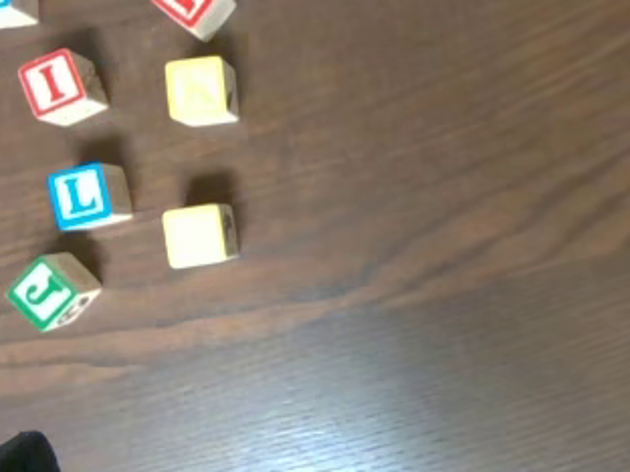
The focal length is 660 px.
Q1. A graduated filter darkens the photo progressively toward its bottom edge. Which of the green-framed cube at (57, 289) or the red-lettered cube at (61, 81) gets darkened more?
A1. The green-framed cube.

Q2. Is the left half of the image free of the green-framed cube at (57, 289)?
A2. No.

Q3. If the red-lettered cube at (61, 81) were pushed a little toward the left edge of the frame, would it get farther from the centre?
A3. Yes.

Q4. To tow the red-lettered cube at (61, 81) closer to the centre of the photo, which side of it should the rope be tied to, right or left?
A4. Right.

